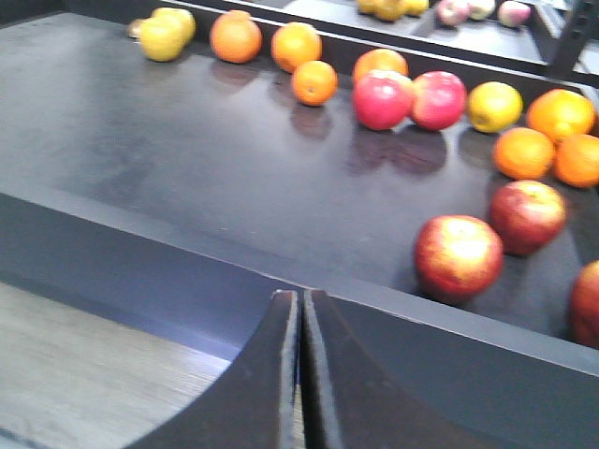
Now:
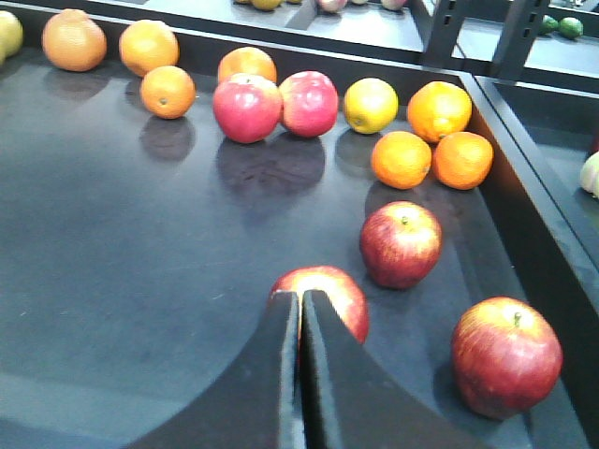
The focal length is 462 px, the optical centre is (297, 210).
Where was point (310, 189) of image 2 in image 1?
[435, 172]
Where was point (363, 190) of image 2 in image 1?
[484, 178]
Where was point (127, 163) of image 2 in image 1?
[282, 135]
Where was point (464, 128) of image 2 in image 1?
[586, 132]
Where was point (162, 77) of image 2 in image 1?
[312, 69]
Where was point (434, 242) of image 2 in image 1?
[561, 214]
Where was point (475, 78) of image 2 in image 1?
[597, 91]
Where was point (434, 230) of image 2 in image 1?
[561, 205]
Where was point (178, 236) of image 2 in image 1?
[328, 193]
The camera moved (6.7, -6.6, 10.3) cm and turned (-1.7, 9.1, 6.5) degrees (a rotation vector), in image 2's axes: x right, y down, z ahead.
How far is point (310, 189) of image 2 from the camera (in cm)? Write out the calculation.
Same point in image 1: (435, 172)
Lens distortion: small
Corrected for the turn = (435, 172) rotated by (1.7, -9.1, -6.5) degrees = (353, 149)
Shift in x = 353 - 310 = 43 px
Pixels from centre = 353 - 297 = 56 px
Depth = (focal length * move right - pixels from centre * move ahead) / shift = (462 * 6.7 - 56 * 10.3) / 43 = (3095.4 - 576.8) / 43 = 2518.6 / 43 = 58.6 cm
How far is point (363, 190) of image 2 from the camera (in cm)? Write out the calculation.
Same point in image 1: (484, 178)
Lens distortion: small
Corrected for the turn = (484, 178) rotated by (1.7, -9.1, -6.5) degrees = (398, 150)
Shift in y = 150 - 190 = -40 px
Pixels from centre = 150 - 210 = -60 px
Depth = (focal length * move down - pixels from centre * move ahead) / shift = (462 * (-6.6) - (-60) * 10.3) / (-40) = (-3049.2 - (-618)) / (-40) = -2431.2 / (-40) = 60.8 cm
